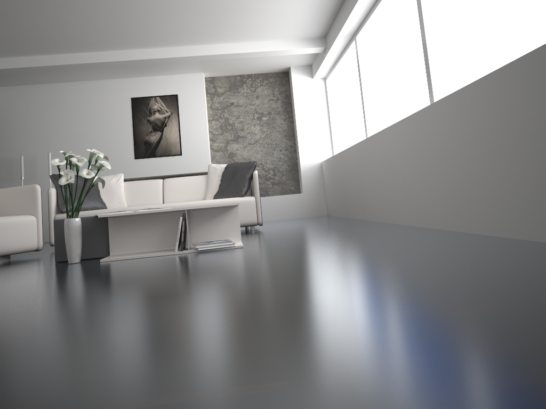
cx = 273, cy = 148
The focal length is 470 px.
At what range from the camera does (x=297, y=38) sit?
6.46 m

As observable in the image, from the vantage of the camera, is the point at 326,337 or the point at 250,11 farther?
the point at 250,11

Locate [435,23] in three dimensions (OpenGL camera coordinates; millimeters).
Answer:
(1303, 1000, -3767)

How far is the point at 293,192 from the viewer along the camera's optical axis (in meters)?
7.86

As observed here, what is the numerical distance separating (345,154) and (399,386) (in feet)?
17.4

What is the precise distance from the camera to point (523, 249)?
2.00 m

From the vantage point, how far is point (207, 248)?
3.22 m

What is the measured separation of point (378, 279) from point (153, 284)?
942 mm

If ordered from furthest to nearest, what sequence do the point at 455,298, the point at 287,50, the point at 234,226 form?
the point at 287,50
the point at 234,226
the point at 455,298

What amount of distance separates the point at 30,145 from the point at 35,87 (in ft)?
3.07

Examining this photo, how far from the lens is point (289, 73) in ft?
26.4

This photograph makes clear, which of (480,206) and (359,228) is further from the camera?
(359,228)

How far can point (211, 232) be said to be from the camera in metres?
3.54

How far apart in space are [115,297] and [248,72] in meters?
6.45

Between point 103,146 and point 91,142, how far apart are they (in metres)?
0.18

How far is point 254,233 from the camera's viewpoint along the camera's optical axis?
471cm

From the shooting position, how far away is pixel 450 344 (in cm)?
89

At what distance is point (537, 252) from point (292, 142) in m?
6.13

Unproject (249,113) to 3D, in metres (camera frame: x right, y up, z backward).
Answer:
(-0.39, 0.59, -7.96)

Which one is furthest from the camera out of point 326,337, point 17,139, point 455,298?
point 17,139

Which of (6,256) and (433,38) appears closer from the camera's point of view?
(433,38)

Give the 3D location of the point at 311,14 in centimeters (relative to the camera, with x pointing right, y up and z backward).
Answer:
(46, 162, -566)

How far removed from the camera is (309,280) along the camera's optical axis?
173cm
